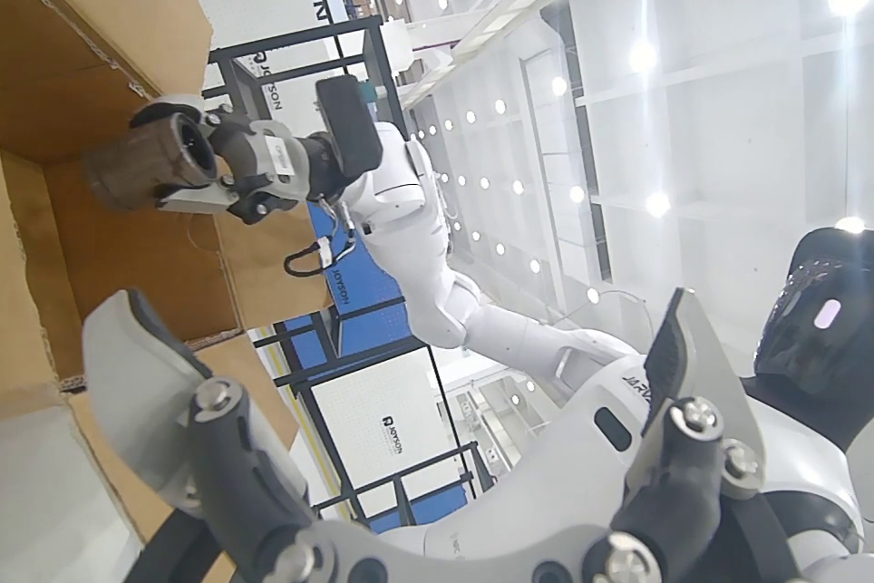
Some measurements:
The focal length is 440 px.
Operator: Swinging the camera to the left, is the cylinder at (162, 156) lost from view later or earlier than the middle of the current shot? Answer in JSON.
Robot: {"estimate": "later"}
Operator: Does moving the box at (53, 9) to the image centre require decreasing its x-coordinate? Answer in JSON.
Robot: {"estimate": "no"}
